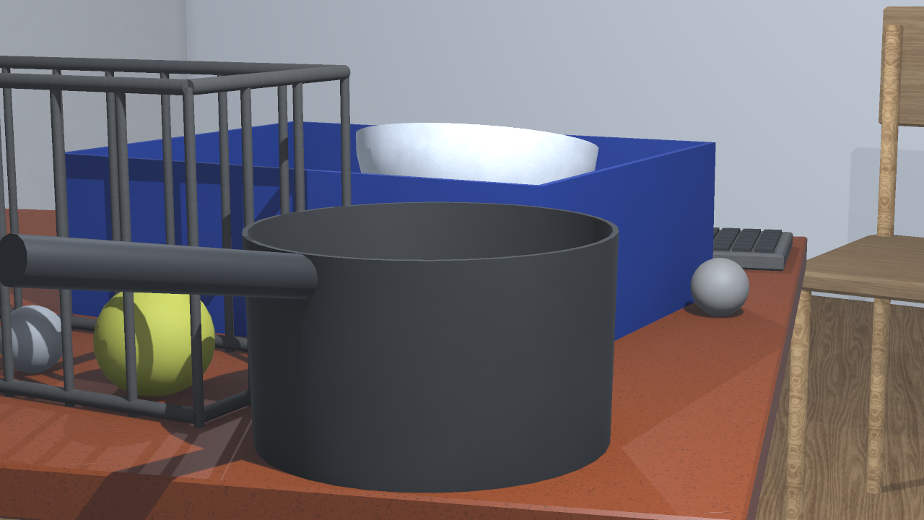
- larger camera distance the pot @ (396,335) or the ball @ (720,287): the ball
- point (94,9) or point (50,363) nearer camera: point (50,363)
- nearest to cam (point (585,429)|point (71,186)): point (585,429)
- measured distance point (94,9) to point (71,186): 436.1 cm
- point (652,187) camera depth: 112.7 cm
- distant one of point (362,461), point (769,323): point (769,323)
